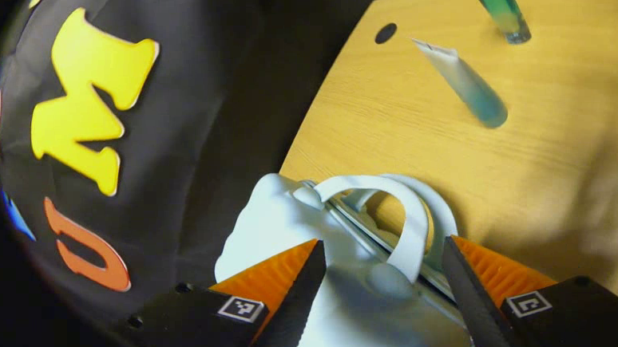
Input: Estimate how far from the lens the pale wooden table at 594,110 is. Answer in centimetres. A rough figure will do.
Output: 11
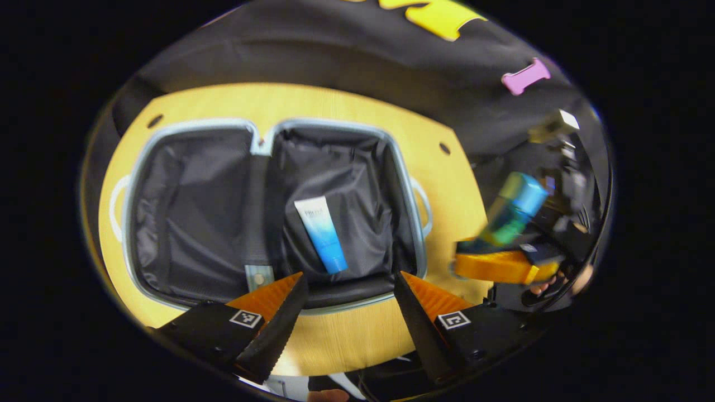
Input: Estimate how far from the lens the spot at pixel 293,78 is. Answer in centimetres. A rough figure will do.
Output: 33
